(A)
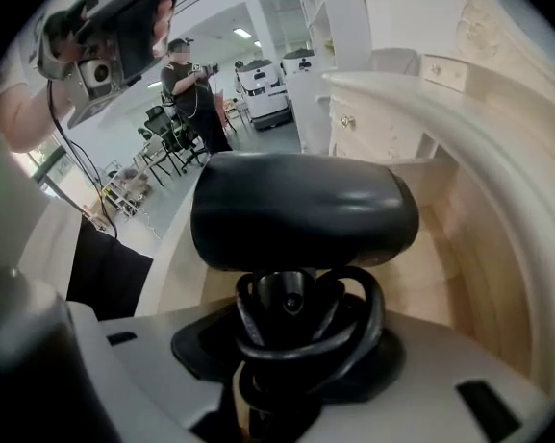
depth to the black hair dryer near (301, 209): 66 millimeters
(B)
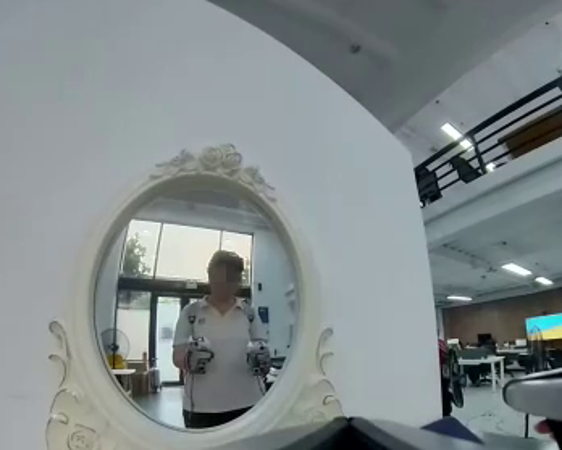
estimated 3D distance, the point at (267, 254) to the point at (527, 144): 3048 millimeters
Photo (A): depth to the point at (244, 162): 72 millimeters
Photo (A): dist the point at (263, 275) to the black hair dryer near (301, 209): 44 millimeters
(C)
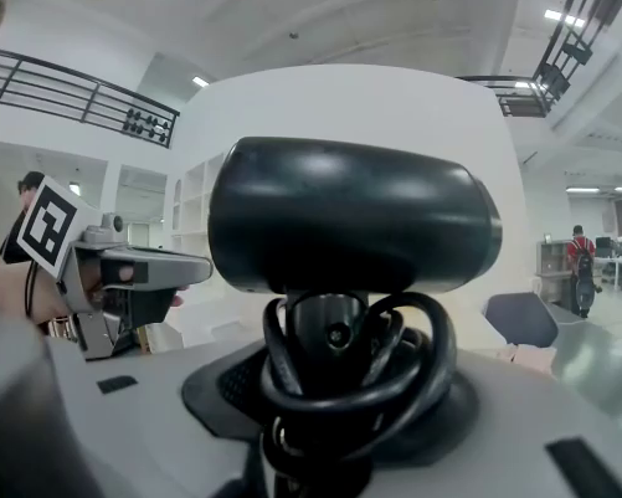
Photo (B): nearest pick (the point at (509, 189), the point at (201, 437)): the point at (201, 437)
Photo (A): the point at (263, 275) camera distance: 81 millimeters
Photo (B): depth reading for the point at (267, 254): 609 millimeters
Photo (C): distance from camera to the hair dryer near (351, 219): 71 millimeters
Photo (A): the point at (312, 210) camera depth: 66 millimeters
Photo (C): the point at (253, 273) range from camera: 85 millimeters
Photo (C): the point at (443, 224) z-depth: 69 millimeters
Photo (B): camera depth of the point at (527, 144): 1860 millimeters
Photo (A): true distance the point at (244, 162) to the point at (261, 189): 19 millimeters
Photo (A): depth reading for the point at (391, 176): 74 millimeters
